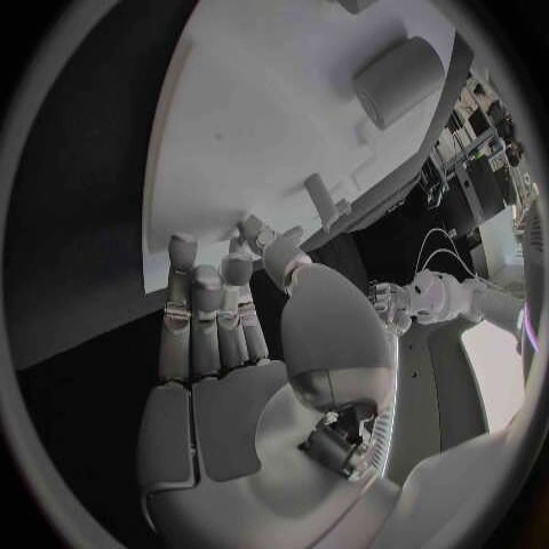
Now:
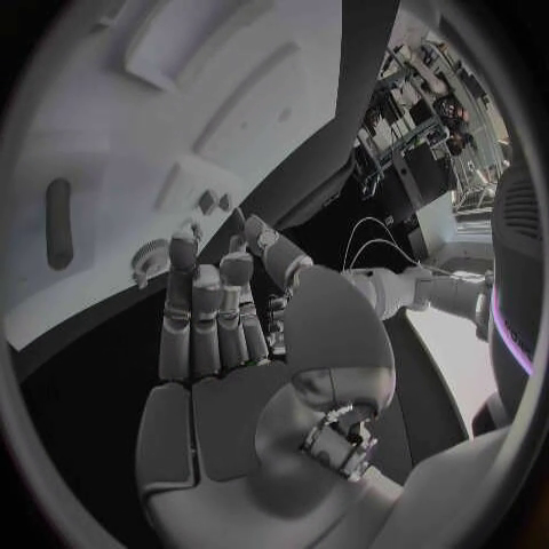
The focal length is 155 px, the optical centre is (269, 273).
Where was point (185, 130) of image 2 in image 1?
[359, 162]
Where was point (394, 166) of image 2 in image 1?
[457, 177]
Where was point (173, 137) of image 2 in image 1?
[353, 164]
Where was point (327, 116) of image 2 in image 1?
[415, 150]
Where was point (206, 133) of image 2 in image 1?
[364, 164]
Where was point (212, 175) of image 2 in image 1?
[350, 187]
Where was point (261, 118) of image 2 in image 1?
[386, 157]
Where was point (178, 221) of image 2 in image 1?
[317, 214]
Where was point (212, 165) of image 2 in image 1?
[354, 181]
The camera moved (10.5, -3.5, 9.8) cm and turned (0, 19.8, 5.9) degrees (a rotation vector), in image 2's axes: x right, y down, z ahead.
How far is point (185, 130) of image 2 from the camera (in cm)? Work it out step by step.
Match in image 1: (359, 162)
Lens distortion: too large to triangulate
Depth: about 8.8 cm
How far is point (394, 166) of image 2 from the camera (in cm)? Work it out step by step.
Match in image 1: (457, 177)
Lens distortion: too large to triangulate
Depth: about 83.6 cm
